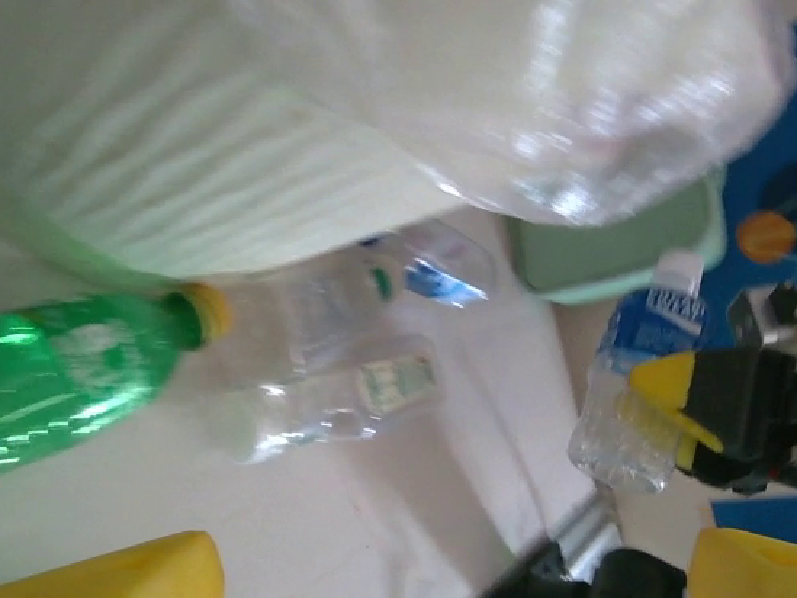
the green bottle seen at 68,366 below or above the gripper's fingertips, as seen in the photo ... above
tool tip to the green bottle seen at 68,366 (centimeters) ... 19
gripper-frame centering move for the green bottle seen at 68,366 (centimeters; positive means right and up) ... (-14, -3)
